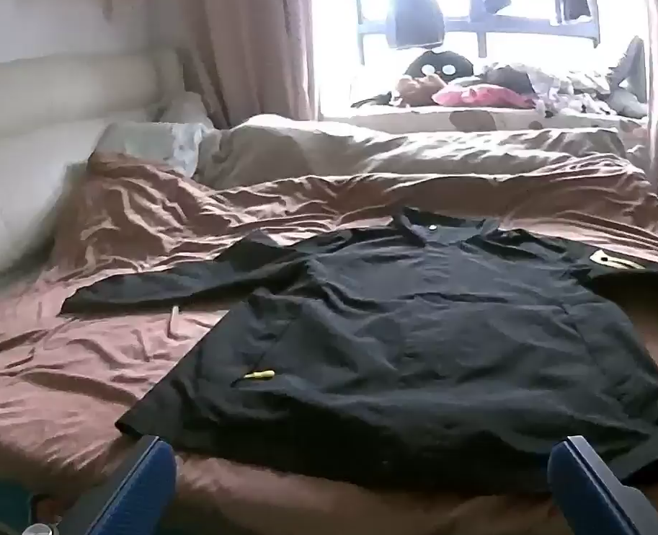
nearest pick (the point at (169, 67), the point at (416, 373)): The point at (416, 373)
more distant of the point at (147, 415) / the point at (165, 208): The point at (165, 208)
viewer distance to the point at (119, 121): 4.9 feet
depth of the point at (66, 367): 2.0 feet
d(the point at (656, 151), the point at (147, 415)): 7.0 feet
